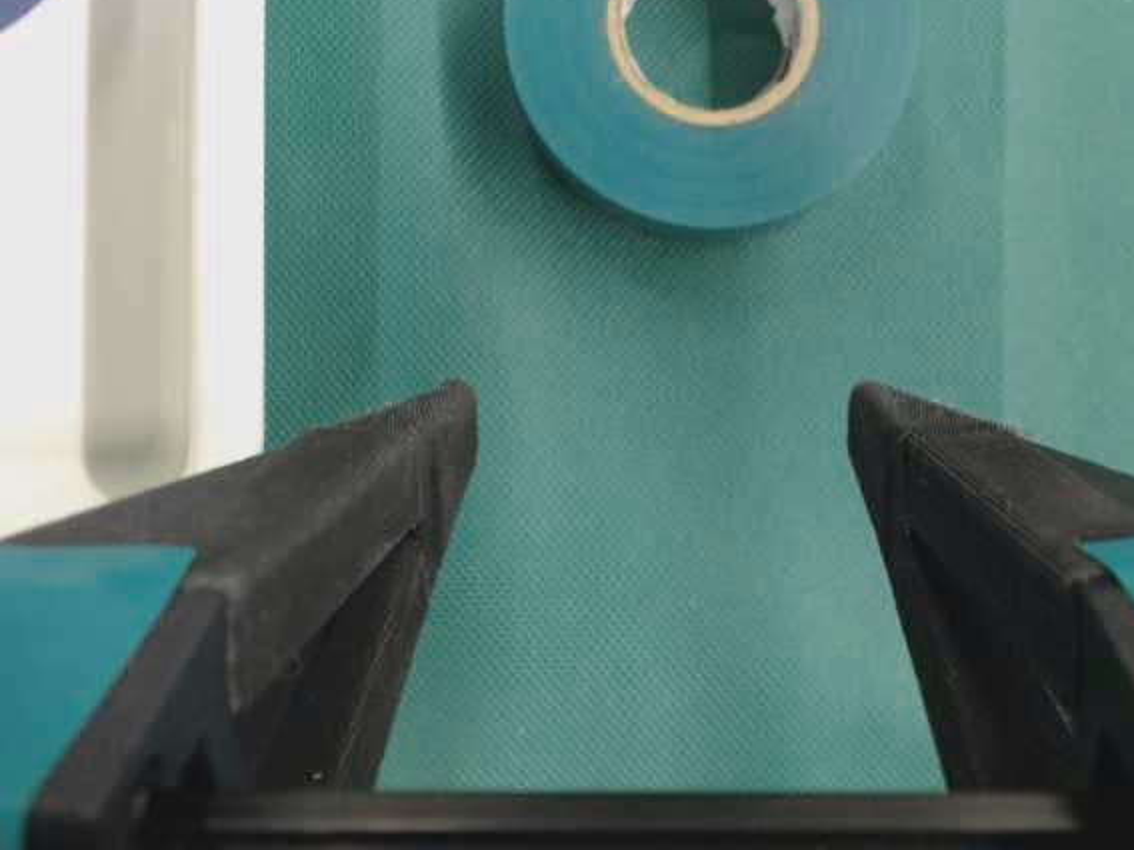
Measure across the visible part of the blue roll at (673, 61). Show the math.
True size ~ 7.0 cm
Opposite edges: (511, 61), (915, 61)
Size in the image = 915 - 511 = 404 px
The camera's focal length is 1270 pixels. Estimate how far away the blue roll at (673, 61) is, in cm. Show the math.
Distance = focal length * true size / size in the image = 1270 * 7.0 / 404 = 22.0 cm
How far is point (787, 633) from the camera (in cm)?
23.2
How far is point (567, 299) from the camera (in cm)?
23.4
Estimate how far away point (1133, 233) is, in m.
0.239
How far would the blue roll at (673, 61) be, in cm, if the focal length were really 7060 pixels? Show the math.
Distance = focal length * true size / size in the image = 7060 * 7.0 / 404 = 122.3 cm
